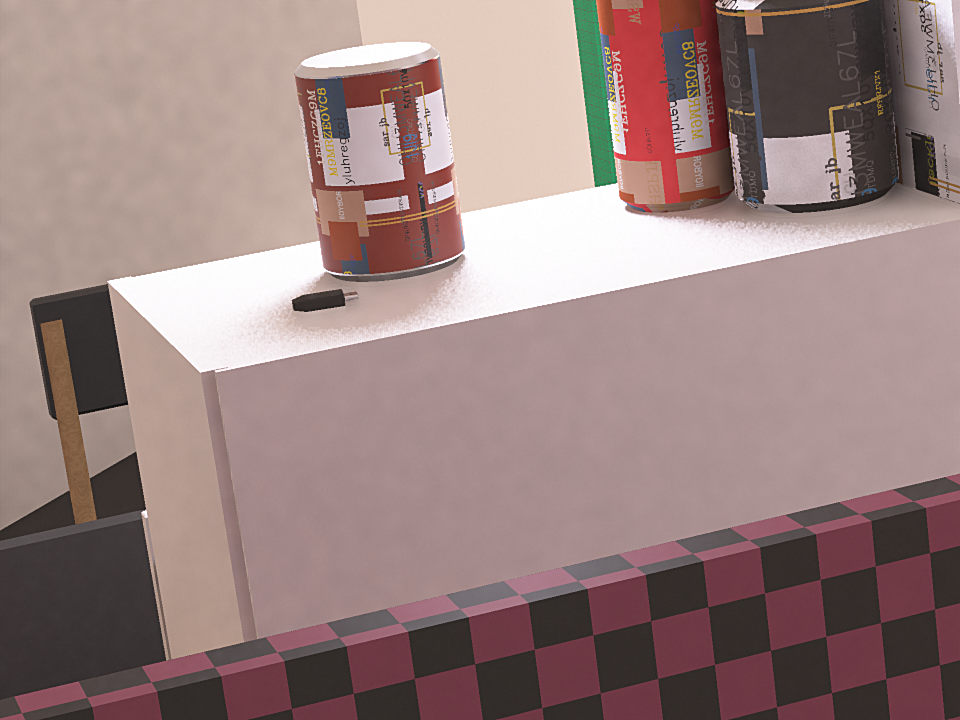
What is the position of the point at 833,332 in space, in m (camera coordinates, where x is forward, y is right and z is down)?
(1.280, 0.173, -0.013)

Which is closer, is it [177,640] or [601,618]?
[601,618]

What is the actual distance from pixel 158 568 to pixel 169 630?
0.036 meters

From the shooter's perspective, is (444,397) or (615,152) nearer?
(444,397)

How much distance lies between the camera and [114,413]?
222.01 inches

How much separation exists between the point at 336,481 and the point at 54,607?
1.857 ft

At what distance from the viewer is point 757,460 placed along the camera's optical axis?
1.282 metres

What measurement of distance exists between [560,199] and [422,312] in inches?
9.31

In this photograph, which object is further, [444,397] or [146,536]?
[146,536]

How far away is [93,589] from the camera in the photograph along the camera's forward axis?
1.734m

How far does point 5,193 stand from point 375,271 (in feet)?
13.423

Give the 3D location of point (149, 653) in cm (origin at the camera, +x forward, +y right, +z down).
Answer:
(175.6, -22.1, 19.7)

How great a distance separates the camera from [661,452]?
1.265m

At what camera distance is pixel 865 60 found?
133.0 cm

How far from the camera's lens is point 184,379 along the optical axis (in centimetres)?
123.2

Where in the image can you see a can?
(380, 161)

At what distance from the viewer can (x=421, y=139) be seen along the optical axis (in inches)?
51.45

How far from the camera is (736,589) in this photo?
2.304ft
